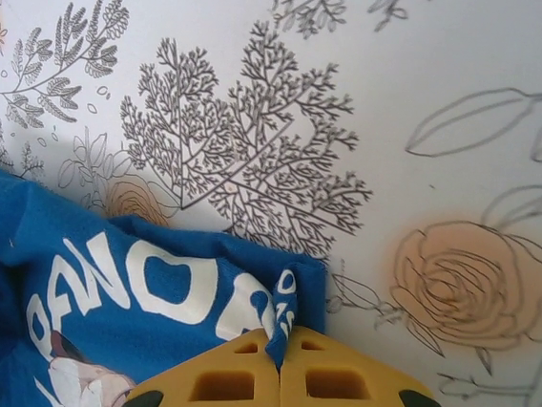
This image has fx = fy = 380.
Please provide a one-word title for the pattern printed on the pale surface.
Botanical

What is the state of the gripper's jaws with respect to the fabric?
The jaws are closed on a pinched portion of the fabric.

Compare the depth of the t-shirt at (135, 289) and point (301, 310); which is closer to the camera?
Point (301, 310)

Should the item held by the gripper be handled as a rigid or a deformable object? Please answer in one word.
Deformable

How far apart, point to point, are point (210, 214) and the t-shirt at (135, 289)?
3 cm

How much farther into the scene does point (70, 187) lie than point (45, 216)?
3 cm

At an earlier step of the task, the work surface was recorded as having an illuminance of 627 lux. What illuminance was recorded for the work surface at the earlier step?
627 lux

